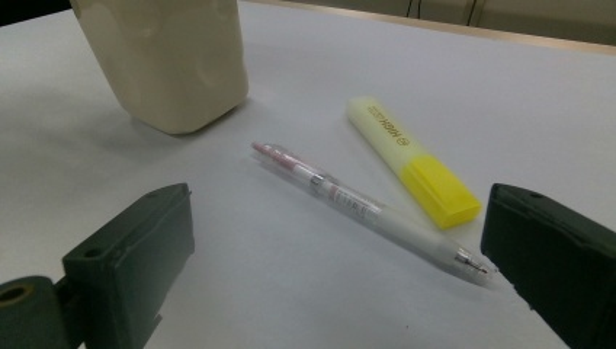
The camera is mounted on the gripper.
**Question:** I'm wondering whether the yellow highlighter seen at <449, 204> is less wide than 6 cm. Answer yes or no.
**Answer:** Yes

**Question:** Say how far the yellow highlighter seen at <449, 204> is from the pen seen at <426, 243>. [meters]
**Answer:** 0.025 m

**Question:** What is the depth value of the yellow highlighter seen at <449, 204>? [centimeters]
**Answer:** 15.5 cm

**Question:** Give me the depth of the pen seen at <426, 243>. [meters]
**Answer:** 0.146 m

